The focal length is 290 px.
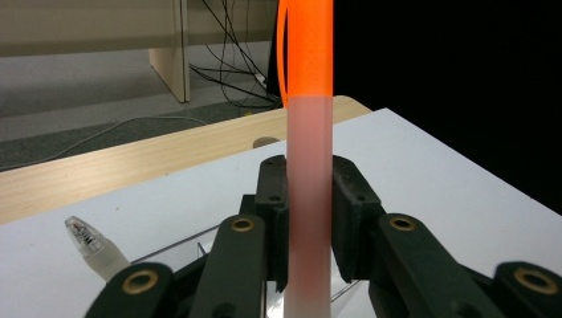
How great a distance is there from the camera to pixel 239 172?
1.095 feet

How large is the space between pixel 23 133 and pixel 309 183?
1.722 meters

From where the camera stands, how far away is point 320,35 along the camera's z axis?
0.086 metres

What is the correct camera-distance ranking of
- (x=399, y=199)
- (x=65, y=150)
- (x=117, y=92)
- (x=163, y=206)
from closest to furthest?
(x=163, y=206)
(x=399, y=199)
(x=65, y=150)
(x=117, y=92)

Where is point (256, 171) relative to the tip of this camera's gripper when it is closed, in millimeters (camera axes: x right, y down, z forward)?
(-38, 7, 226)

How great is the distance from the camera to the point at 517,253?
30.6 centimetres

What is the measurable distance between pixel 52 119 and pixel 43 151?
0.251 m

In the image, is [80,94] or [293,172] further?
[80,94]

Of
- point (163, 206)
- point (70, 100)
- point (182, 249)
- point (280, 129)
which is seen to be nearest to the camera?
point (182, 249)

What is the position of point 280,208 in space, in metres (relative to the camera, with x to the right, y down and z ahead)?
(0.000, 0.013, 0.073)

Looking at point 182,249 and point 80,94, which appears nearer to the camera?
point 182,249

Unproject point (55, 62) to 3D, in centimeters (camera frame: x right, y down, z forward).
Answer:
(-145.9, -62.3, 184.1)

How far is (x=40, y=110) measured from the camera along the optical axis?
4.769 ft

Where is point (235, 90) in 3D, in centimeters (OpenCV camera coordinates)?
(-30.6, -46.0, 192.7)

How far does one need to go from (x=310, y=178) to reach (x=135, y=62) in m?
2.293

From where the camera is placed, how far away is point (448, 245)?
11.78 inches

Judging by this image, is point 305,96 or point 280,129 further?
point 280,129

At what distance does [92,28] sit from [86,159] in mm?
1239

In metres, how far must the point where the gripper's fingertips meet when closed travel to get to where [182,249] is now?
0.180

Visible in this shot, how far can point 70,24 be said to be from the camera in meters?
1.206

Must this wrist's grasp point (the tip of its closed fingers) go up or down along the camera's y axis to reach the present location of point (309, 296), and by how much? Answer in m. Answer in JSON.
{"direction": "down", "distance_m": 0.034}

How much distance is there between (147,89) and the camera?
1.771 meters

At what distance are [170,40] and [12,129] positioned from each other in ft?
2.751

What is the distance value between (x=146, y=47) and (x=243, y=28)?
0.530 metres

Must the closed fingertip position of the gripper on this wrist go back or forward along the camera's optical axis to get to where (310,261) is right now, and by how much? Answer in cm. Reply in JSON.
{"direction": "back", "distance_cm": 2.8}

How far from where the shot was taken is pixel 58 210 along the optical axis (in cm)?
25.9

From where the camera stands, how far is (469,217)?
1.106ft
